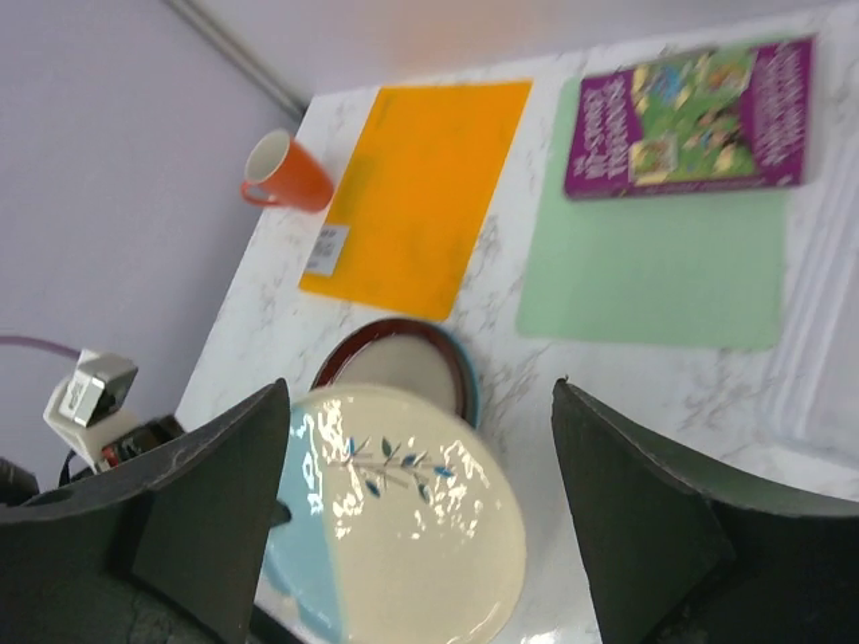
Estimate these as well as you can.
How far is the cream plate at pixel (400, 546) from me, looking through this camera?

About 35.4 centimetres

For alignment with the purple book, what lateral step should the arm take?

25.0 centimetres to the right

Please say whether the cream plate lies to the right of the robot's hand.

No

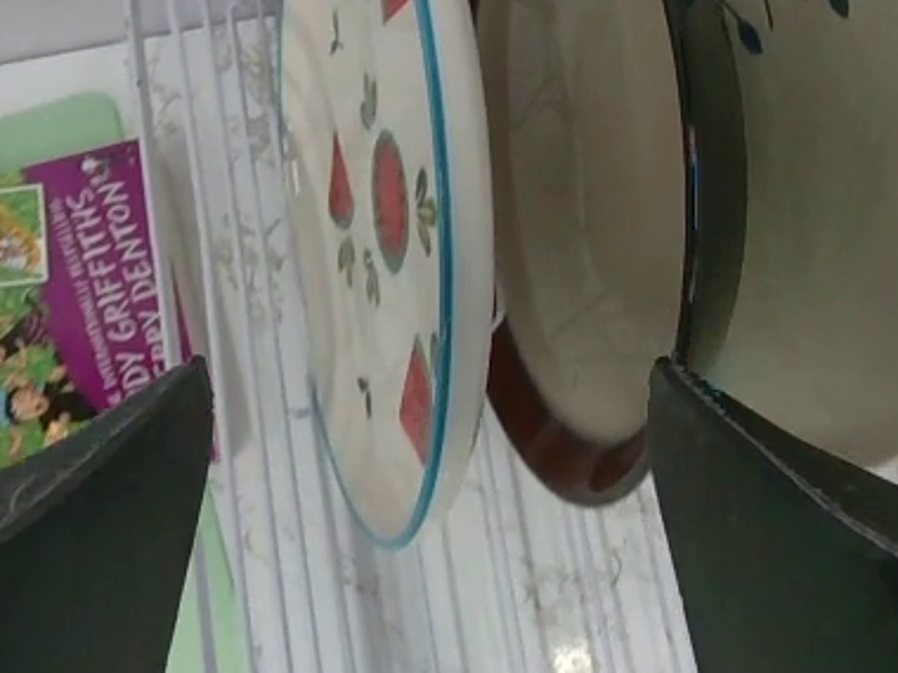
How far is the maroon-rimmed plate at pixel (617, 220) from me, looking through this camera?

About 25.9 centimetres

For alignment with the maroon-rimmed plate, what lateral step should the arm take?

5.3 centimetres to the right

